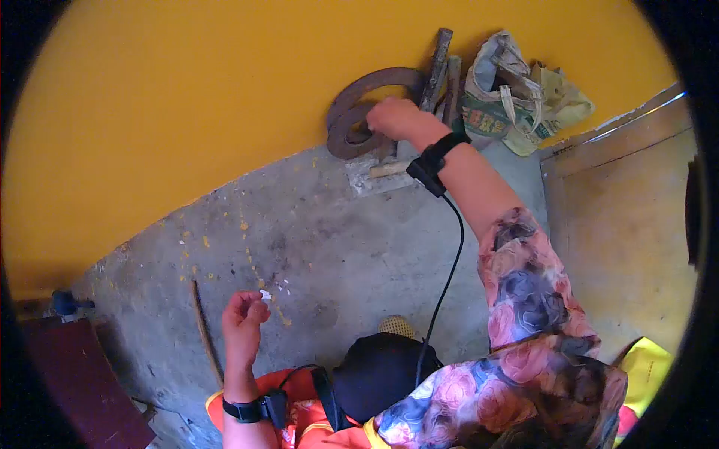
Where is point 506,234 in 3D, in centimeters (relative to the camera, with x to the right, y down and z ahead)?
(15.7, 2.1, 19.8)

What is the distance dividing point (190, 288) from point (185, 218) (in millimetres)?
202

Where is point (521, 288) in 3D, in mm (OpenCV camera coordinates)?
(150, 66, 157)

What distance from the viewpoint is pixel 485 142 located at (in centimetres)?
54.7

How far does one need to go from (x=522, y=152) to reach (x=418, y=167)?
0.618 metres

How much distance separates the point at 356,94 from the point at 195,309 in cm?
68.3

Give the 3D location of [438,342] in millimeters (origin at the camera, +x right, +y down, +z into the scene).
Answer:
(258, 392, 588)

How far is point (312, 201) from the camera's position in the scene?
0.581 metres

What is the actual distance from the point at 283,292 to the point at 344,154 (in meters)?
0.382

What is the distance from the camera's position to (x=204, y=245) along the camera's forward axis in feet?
1.756

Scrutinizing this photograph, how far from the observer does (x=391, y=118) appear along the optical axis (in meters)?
0.340

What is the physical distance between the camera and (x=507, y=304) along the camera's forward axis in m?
0.164

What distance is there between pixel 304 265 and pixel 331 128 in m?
0.333

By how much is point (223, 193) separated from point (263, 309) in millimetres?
379

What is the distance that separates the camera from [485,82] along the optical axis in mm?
403

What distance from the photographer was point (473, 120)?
1.592ft

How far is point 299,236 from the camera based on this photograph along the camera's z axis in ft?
1.866

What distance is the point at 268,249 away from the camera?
0.555 m
